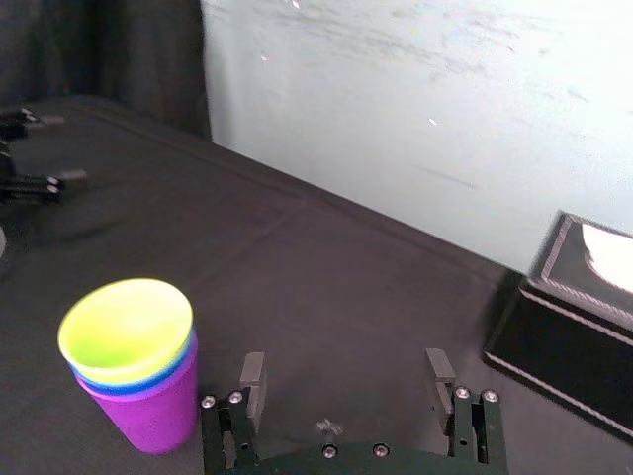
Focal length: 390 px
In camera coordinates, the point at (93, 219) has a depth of 44.6 cm.
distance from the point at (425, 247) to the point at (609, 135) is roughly 33.0 cm
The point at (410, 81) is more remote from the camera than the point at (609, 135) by 13.2 cm.
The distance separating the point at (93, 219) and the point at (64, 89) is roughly 45.2 cm.
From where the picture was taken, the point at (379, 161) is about 77.7 cm away.
